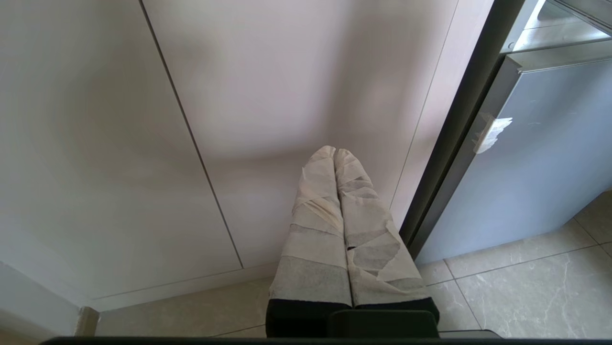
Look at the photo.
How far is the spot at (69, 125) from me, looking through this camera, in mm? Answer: 481 mm.
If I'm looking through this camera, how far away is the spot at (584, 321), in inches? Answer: 40.1 in.
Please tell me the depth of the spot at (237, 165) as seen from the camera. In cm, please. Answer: 63.7 cm.
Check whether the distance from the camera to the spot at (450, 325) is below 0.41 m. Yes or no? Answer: No.
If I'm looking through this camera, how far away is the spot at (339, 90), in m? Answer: 0.555 m.
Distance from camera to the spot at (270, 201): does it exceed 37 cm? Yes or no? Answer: Yes.
